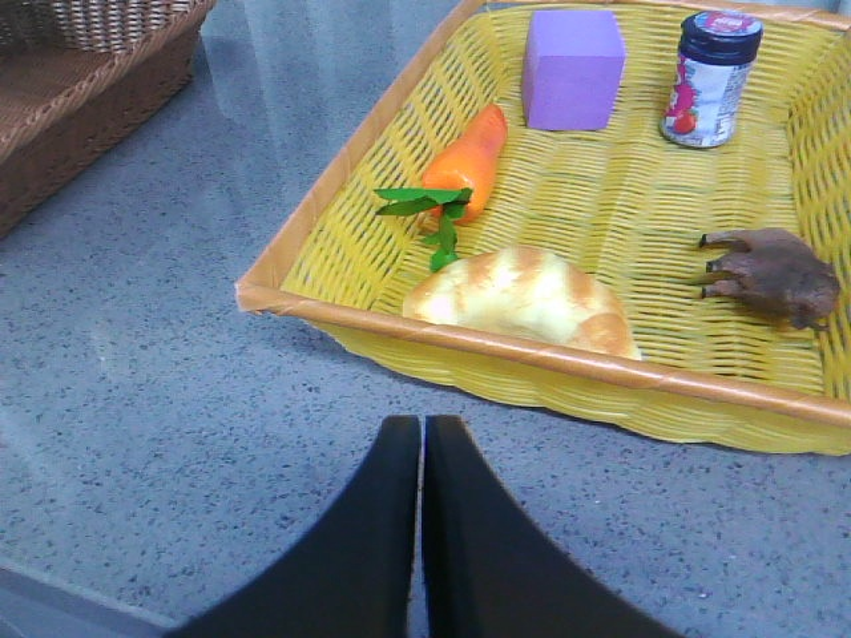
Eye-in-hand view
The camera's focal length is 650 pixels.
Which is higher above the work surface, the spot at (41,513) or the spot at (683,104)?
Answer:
The spot at (683,104).
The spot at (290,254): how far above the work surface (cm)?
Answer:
Around 7.1 cm.
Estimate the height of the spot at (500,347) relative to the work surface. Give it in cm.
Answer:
Around 7.7 cm.
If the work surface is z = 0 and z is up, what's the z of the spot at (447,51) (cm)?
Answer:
Around 6.4 cm.
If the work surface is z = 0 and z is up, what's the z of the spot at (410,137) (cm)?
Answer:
Around 5.2 cm.
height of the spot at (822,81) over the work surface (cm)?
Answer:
Around 3.4 cm.
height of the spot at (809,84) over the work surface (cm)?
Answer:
Around 2.7 cm.
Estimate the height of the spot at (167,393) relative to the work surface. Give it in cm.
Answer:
Around 0.0 cm.
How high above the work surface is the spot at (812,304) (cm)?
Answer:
Around 4.2 cm.
